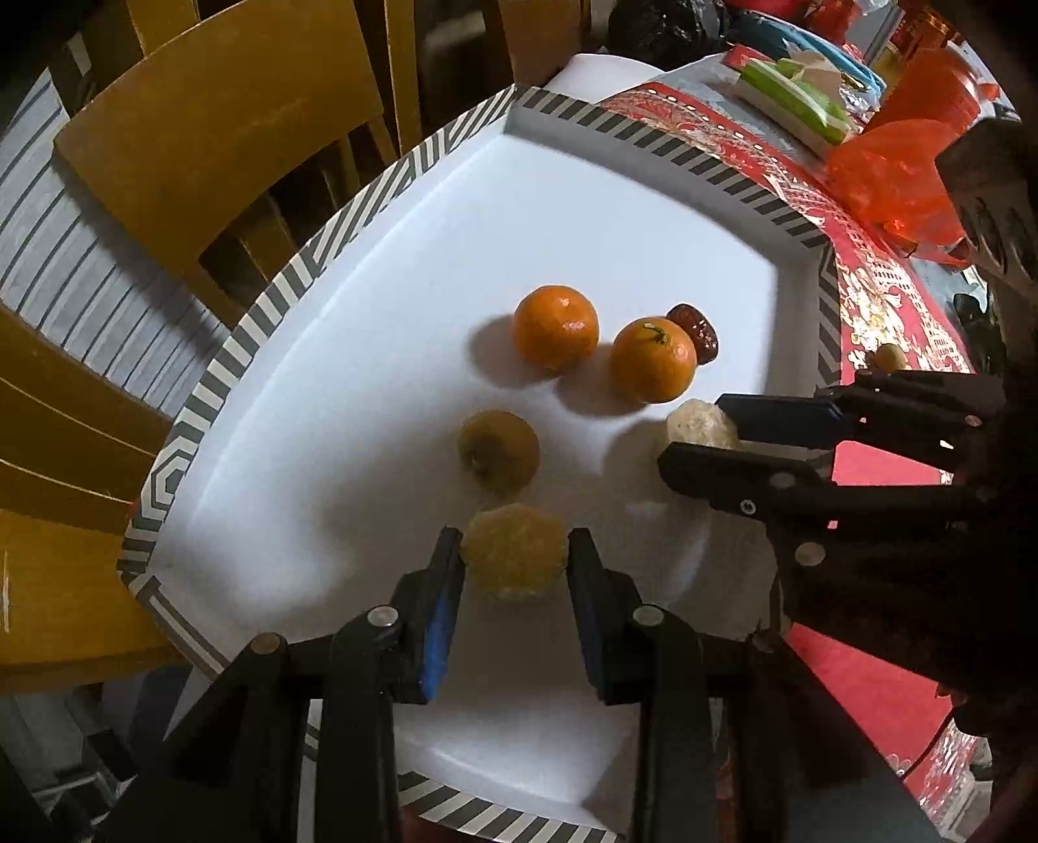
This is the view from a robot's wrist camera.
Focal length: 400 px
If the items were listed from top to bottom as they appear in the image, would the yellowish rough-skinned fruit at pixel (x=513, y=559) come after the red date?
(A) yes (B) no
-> (A) yes
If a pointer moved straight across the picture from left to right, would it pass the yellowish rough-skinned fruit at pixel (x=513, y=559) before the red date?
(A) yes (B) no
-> (A) yes
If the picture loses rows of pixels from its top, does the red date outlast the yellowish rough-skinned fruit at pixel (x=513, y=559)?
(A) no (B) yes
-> (A) no
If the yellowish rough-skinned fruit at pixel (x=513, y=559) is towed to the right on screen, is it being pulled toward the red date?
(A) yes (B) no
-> (A) yes
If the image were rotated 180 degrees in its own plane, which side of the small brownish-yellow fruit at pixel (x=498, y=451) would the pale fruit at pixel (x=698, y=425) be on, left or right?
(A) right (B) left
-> (B) left
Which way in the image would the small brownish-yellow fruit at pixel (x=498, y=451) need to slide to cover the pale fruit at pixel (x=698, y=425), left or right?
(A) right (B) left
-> (A) right
